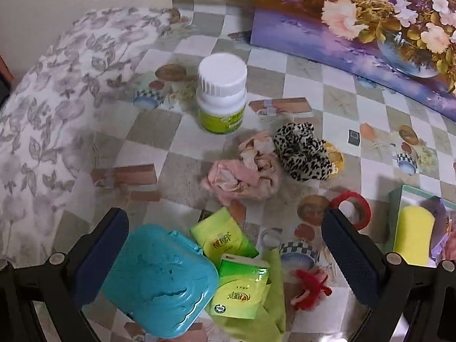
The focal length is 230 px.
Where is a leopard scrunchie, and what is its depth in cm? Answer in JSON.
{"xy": [303, 151], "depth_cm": 25.4}
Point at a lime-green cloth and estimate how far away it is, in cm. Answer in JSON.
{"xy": [266, 325], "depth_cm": 17.8}
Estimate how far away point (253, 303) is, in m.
0.181
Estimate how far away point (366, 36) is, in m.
0.313
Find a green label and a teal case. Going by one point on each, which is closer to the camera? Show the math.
Green label: pixel (222, 122), depth ~ 26.3 cm
Teal case: pixel (157, 280), depth ~ 14.4 cm
Compare the depths: 14.4 < 26.3
Closer to the camera: teal case
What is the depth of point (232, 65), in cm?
22.6
